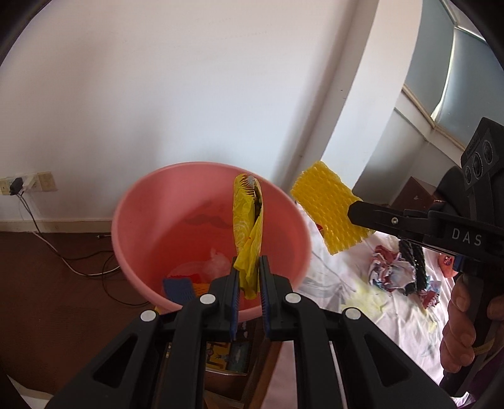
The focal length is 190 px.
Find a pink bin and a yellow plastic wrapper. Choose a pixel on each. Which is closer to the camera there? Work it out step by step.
Pink bin: pixel (151, 226), depth ≈ 25.5 cm
Yellow plastic wrapper: pixel (247, 226), depth ≈ 12.3 cm
Depths: 12.3 < 25.5
Closer: yellow plastic wrapper
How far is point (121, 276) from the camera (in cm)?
57.6
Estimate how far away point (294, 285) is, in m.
0.164
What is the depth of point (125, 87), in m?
0.372
